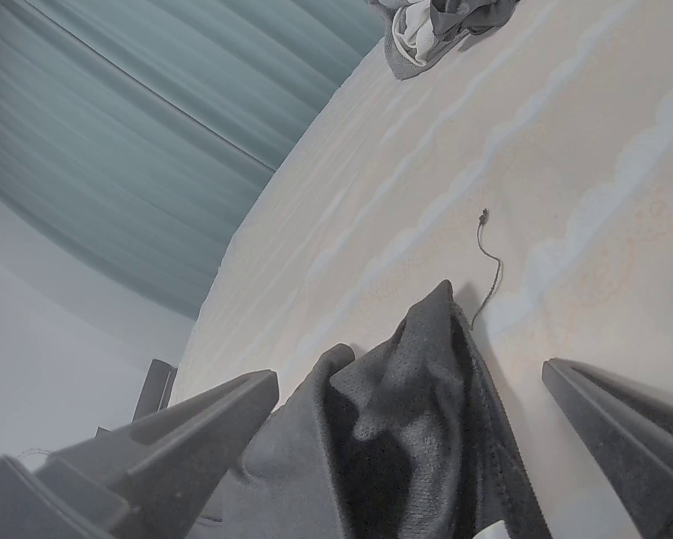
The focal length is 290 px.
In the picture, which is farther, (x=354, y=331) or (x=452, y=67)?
(x=452, y=67)

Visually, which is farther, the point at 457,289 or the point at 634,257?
the point at 457,289

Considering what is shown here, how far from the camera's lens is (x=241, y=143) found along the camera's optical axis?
4.994 feet

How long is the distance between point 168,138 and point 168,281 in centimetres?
116.8

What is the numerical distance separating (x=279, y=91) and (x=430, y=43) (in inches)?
51.79

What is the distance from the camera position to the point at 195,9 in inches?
40.92

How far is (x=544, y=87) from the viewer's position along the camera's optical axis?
11.5 cm

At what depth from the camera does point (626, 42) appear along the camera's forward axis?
70mm

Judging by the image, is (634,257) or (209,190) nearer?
(634,257)

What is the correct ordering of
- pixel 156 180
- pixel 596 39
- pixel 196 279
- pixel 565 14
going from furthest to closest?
pixel 196 279, pixel 156 180, pixel 565 14, pixel 596 39

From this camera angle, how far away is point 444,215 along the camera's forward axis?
151 millimetres

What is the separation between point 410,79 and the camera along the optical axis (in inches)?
12.66

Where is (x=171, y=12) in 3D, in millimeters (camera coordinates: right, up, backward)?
(-892, 1186, -1036)

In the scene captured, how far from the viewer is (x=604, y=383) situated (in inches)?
2.21

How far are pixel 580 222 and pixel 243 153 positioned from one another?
67.94 inches

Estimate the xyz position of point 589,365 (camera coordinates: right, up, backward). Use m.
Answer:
(0.071, -0.031, -0.064)

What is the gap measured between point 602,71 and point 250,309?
1.555ft

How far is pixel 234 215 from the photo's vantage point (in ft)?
6.04

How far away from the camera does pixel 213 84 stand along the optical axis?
130.1 centimetres

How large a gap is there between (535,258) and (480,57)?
20.9 centimetres

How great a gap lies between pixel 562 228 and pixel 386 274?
10.5 cm

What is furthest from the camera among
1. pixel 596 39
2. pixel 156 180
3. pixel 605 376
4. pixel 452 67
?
pixel 156 180

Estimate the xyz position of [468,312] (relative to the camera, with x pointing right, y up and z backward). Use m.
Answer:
(0.054, -0.019, -0.112)
